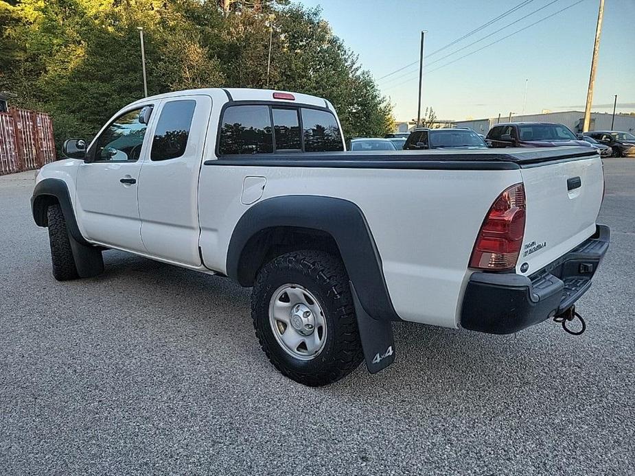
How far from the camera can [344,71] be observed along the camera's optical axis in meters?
34.2

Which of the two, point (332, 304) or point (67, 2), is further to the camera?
point (67, 2)

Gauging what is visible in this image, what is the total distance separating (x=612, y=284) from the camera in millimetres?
4941

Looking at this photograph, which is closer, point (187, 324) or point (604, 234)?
point (604, 234)

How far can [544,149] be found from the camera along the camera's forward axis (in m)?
2.75

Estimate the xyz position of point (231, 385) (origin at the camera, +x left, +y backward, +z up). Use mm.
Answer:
(530, -2973, -906)

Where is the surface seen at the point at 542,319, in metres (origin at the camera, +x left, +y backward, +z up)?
(-1.12, -2.42, -0.41)

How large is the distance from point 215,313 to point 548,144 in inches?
462

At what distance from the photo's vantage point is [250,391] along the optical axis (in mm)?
2900

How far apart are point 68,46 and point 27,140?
17549 millimetres

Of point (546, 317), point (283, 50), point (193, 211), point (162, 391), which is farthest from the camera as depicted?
point (283, 50)

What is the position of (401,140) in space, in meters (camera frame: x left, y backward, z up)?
(-2.96, -17.03, 3.43)

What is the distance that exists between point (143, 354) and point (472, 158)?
2.55 metres

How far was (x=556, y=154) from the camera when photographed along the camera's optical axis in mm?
2600

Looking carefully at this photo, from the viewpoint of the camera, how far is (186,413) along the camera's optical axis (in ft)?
8.74

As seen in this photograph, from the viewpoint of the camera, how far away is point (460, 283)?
228 centimetres

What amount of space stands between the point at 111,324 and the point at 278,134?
2.08 metres

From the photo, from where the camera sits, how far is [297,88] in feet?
112

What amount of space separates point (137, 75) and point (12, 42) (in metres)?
8.72

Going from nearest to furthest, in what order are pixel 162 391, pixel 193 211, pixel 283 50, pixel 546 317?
pixel 546 317
pixel 162 391
pixel 193 211
pixel 283 50

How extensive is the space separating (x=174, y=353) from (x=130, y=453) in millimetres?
1113

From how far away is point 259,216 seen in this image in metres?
2.96

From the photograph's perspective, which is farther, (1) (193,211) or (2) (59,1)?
(2) (59,1)
